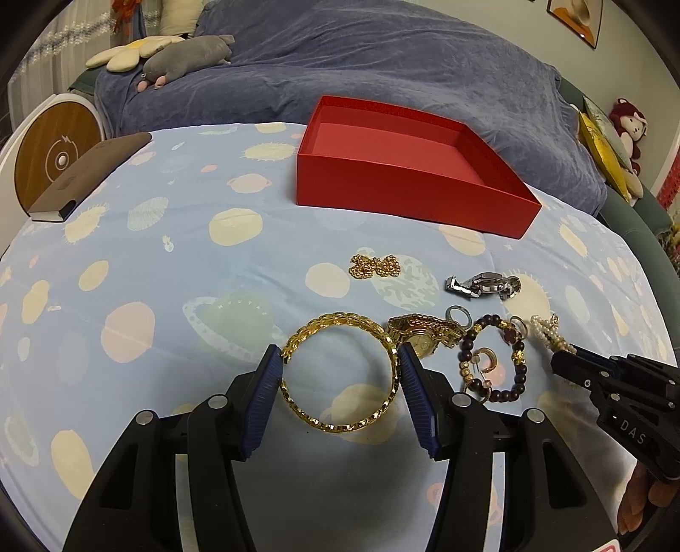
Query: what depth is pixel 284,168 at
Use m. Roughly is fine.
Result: 0.26m
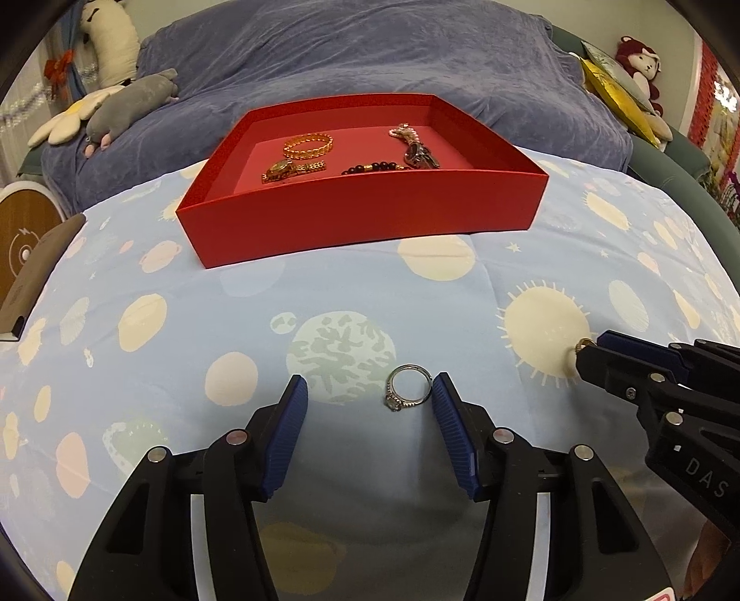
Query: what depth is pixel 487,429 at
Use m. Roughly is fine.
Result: 0.08m
